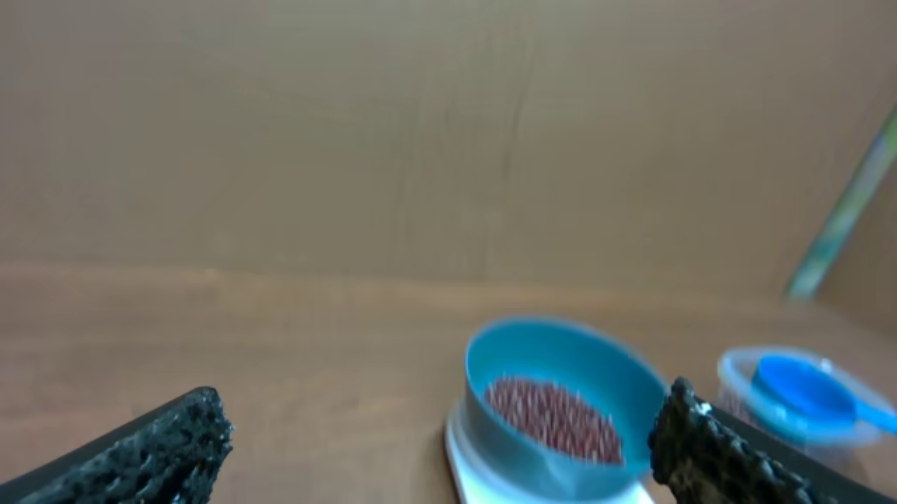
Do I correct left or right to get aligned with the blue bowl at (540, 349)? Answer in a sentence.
The blue bowl at (540, 349) is positioned to the gripper's right.
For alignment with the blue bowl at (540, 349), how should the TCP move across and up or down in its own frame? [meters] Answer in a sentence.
The in-plane displacement from the gripper axis to the blue bowl at (540, 349) amounts to 0.085 m right and 0.200 m down.
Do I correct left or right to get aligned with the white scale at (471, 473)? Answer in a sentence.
The white scale at (471, 473) is positioned to the gripper's right.
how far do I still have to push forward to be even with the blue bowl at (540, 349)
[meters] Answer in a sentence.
The gripper's remaining advance to be level with the blue bowl at (540, 349) is 0.278 m.
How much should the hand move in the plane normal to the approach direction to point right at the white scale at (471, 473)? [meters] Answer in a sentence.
To center the white scale at (471, 473) on the tool axis, the gripper moves 0.016 m right and 0.236 m down.
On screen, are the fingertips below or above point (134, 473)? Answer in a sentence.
In the shot, the fingertips are above point (134, 473).
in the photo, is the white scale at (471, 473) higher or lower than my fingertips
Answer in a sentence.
The white scale at (471, 473) is lower in the photo.
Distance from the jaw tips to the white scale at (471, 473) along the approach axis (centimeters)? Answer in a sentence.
Moving straight along its axis, the tool tip reaches the level of the white scale at (471, 473) after 17.0 cm.
